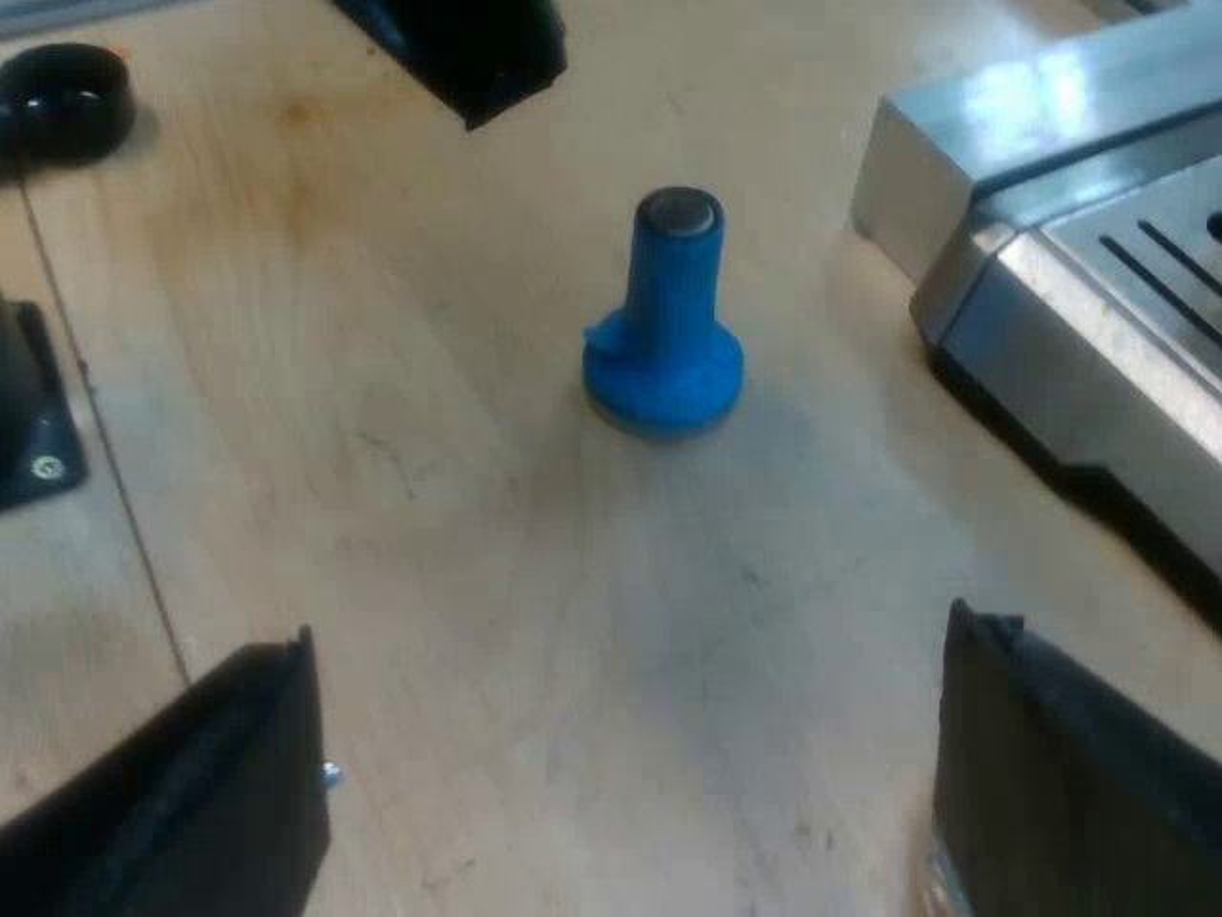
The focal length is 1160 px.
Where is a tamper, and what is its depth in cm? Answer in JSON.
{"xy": [665, 316], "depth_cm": 33.2}
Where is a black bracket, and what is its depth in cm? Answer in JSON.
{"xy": [29, 411], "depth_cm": 33.9}
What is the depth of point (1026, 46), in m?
0.501
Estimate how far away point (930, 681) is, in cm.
31.0
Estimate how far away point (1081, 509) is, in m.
0.349
